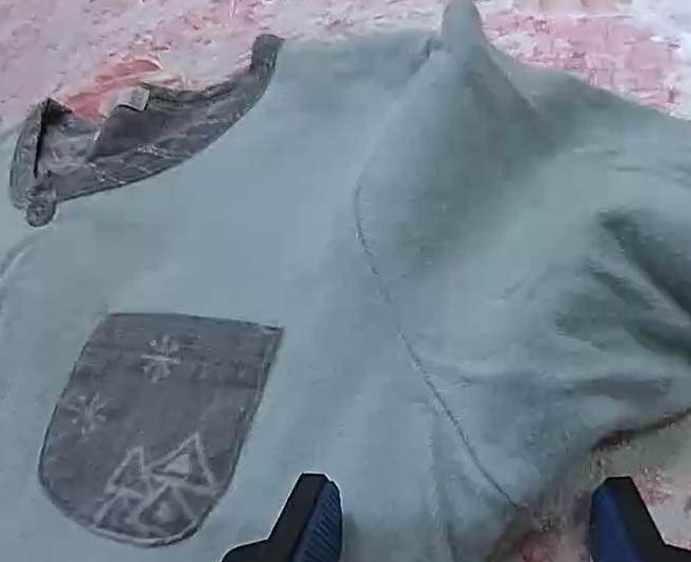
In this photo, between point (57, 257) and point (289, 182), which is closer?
point (289, 182)

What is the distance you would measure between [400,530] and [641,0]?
0.22 m

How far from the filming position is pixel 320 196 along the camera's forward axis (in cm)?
19.1

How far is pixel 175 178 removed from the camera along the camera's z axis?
22.5 cm

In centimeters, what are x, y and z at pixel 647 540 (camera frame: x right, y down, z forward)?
(4.6, 4.0, 8.7)

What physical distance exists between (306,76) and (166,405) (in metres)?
0.13

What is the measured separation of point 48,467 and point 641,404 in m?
0.16

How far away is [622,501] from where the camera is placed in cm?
9.9

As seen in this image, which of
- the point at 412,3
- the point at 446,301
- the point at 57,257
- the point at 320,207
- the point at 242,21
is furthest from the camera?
the point at 242,21

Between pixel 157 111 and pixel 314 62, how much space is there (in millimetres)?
73

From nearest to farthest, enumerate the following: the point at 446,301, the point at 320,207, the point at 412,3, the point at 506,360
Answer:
the point at 506,360 < the point at 446,301 < the point at 320,207 < the point at 412,3

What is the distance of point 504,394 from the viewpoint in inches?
4.85

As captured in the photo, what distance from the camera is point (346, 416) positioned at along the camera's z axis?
0.469ft

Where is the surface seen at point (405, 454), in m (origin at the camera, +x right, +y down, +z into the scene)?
(0.012, 0.035, 0.130)

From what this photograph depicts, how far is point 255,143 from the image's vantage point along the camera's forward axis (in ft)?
0.73

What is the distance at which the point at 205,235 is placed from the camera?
0.654 feet

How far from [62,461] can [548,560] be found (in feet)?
0.43

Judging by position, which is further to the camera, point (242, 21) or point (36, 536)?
point (242, 21)

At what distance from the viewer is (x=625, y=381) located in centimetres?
11.4

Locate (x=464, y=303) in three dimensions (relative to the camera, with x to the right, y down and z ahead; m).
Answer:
(0.027, 0.005, 0.147)

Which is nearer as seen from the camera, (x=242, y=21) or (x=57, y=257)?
(x=57, y=257)

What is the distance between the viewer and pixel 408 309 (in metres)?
0.15

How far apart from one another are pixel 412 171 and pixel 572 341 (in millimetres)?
69
